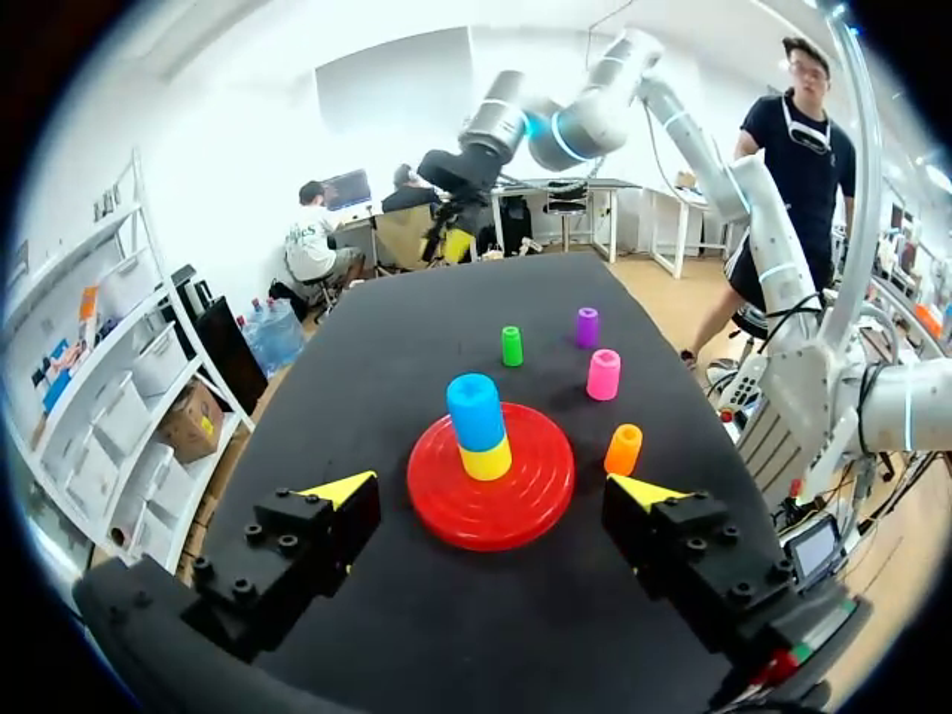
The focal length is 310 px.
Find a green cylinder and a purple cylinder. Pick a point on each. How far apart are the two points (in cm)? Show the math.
Green cylinder: at (510, 333), depth ≈ 42.5 cm
Purple cylinder: at (586, 333), depth ≈ 45.1 cm
Gap across the image ≈ 11.6 cm
Depth gap = 45.1 - 42.5 = 2.6 cm
Distance = √(gap across the image² + depth gap²) = √(11.6² + 2.6²) = 11.9 cm
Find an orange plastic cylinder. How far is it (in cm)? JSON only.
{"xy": [626, 439], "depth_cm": 26.2}
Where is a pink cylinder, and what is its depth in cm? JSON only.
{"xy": [606, 363], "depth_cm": 35.0}
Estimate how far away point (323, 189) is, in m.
2.092
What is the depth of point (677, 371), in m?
0.400
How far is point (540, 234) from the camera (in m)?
2.970
